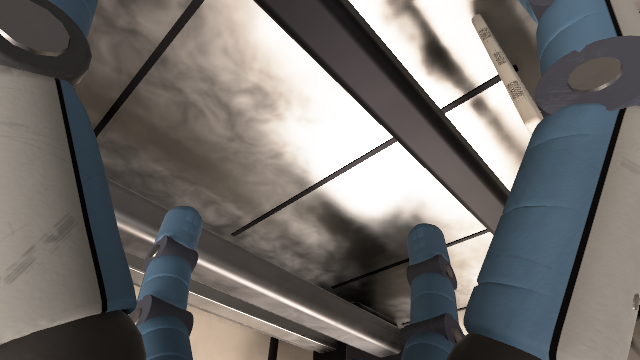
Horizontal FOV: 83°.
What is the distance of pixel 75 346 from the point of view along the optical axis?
0.041 m

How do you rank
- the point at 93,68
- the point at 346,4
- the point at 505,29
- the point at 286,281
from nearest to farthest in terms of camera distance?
the point at 346,4, the point at 505,29, the point at 93,68, the point at 286,281

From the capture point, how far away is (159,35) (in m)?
0.474

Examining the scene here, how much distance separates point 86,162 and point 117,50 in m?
0.533

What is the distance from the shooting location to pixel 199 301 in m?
0.794

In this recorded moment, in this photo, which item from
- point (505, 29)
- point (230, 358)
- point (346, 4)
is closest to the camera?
point (346, 4)

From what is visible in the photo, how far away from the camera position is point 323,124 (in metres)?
0.572

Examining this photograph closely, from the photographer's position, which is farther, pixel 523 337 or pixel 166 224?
pixel 166 224

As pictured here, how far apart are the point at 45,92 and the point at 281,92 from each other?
0.494 meters

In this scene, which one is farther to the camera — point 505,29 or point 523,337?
point 505,29

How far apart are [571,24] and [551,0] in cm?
1.3

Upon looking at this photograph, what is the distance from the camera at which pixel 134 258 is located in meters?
0.704

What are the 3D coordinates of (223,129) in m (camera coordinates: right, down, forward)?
(-0.158, -0.083, 0.590)

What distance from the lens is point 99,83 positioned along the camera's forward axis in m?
0.535

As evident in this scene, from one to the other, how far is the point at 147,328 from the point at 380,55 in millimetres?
263

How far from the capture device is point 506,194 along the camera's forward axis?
43.4 cm

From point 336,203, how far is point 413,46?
347 mm

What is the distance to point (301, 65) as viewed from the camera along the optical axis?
1.630ft

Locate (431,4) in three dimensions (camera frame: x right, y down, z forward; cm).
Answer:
(13.3, -20.9, 42.9)

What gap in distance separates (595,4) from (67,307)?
0.097 m

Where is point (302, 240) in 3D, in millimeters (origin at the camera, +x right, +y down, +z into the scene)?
(-40, 139, 830)

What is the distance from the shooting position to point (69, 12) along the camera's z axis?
0.209 ft

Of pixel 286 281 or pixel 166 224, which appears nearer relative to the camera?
pixel 166 224
